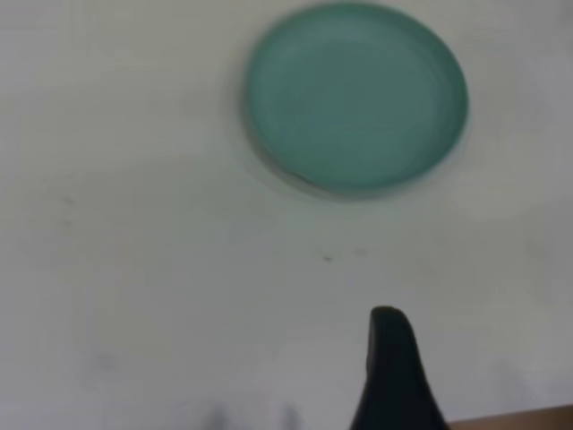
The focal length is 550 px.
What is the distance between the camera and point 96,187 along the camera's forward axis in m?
0.437

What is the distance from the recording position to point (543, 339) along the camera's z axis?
43.7cm

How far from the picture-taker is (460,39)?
1.743 ft

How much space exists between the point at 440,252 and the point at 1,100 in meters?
0.382

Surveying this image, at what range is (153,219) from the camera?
1.422 feet

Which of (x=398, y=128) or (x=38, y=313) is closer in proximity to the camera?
(x=38, y=313)

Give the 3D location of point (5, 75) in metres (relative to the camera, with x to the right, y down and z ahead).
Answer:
(-0.240, -0.122, 0.464)

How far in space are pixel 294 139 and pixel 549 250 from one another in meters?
0.234

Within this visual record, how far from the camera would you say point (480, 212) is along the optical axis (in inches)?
18.44

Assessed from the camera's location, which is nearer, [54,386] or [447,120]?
[54,386]

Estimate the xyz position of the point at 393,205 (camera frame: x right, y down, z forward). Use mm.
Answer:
(85, -13, 461)

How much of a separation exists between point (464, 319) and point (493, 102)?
0.208 meters

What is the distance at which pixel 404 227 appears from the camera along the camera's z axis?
0.455 meters

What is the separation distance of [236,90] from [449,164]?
0.198 meters

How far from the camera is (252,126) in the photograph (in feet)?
1.548

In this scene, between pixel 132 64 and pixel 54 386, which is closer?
pixel 54 386

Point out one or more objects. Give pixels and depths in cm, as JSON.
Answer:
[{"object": "green plate", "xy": [357, 97], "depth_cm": 49.3}, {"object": "bench", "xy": [134, 296], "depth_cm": 41.1}]

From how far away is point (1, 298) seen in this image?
0.399 metres
